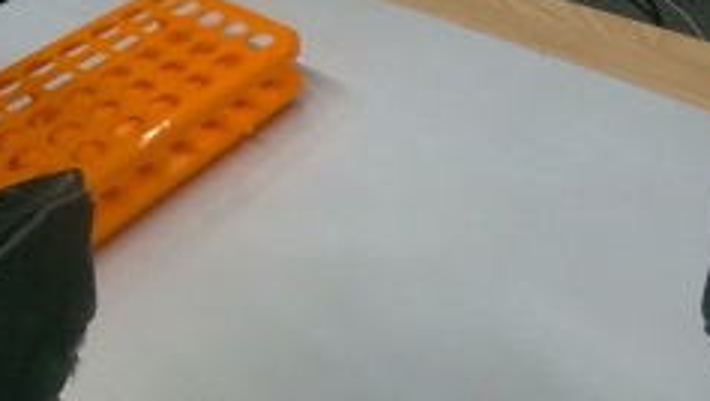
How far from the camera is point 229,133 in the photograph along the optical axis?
35.0 centimetres

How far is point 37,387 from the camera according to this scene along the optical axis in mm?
75

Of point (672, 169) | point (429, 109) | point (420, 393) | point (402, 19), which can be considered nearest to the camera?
point (420, 393)

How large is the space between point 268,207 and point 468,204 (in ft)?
0.333

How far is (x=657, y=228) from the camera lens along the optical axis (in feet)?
1.000

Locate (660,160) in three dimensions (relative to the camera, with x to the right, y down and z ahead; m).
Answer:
(0.155, -0.021, 0.335)

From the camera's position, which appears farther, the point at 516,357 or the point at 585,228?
the point at 585,228

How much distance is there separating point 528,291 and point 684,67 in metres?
0.225

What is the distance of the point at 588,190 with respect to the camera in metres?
0.324

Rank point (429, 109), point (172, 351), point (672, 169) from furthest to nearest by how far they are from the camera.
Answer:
point (429, 109)
point (672, 169)
point (172, 351)

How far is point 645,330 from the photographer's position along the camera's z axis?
10.63 inches

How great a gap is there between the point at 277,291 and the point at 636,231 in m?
0.167

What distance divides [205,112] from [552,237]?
0.180 metres

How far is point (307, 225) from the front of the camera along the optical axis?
0.325 meters

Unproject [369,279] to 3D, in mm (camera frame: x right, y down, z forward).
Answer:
(7, 36, 299)

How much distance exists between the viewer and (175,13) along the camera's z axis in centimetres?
39.3

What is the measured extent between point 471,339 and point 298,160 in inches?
5.54

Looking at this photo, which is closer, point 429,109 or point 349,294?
point 349,294

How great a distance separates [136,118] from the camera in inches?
12.68

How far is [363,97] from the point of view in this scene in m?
0.391

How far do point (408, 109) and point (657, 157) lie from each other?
0.440 ft

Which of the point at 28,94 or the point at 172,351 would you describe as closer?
the point at 172,351

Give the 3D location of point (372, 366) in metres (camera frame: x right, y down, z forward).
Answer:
(0.007, 0.067, 0.270)
